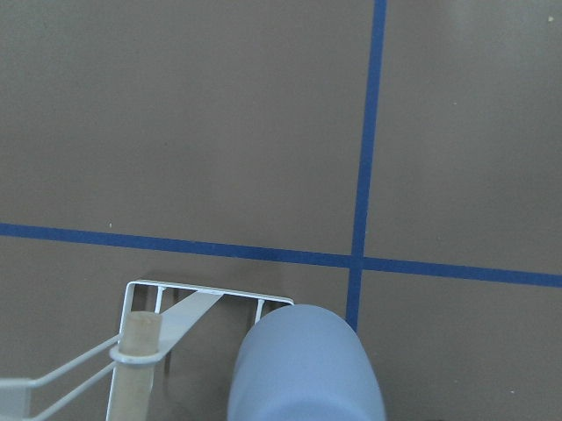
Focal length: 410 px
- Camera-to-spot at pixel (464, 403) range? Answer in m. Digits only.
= 0.318
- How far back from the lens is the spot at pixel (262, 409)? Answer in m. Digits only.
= 0.166
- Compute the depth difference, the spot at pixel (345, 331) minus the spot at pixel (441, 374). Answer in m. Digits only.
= -0.101
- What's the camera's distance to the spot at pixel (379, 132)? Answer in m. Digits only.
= 0.333
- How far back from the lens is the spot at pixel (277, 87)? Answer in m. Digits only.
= 0.337
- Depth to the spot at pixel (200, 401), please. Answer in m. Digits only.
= 0.322
